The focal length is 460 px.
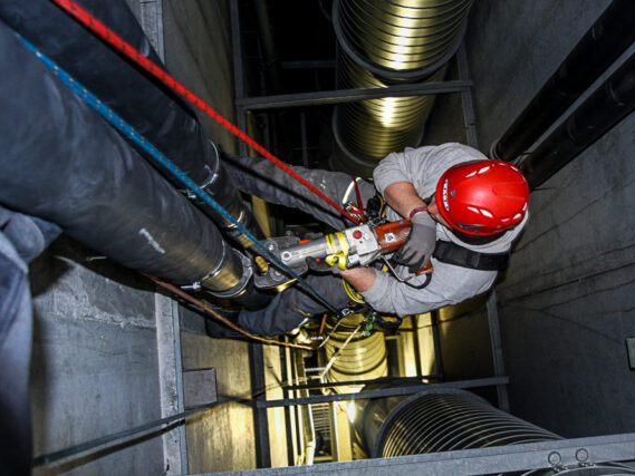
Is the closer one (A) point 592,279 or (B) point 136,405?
(B) point 136,405

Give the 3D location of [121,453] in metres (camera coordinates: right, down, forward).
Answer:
(-0.65, 0.72, 1.56)

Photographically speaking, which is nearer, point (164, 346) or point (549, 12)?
point (164, 346)

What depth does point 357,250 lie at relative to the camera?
2.10 meters

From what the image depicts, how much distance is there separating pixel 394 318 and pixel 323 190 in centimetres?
128

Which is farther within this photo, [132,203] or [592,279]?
[592,279]

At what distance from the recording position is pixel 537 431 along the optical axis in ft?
7.41

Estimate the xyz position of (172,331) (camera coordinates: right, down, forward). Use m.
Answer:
(-0.66, 0.43, 2.12)

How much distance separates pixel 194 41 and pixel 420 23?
5.32 feet

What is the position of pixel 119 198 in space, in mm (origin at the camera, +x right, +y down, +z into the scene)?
(-457, -90, 1082)

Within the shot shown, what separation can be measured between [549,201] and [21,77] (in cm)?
298

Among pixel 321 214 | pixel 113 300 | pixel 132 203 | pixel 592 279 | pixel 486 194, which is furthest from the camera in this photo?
pixel 321 214

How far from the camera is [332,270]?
2.23m

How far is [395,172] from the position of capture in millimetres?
2467

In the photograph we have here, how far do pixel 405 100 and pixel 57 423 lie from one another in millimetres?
4010

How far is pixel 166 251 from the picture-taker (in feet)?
4.63

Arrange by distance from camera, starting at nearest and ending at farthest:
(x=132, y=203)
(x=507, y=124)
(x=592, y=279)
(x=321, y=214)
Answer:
1. (x=132, y=203)
2. (x=592, y=279)
3. (x=321, y=214)
4. (x=507, y=124)

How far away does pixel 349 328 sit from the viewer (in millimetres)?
6265

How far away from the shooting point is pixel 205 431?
96.8 inches

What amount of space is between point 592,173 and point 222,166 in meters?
1.96

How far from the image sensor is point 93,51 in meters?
1.04

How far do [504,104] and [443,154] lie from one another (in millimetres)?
1614

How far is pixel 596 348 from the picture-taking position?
250 cm
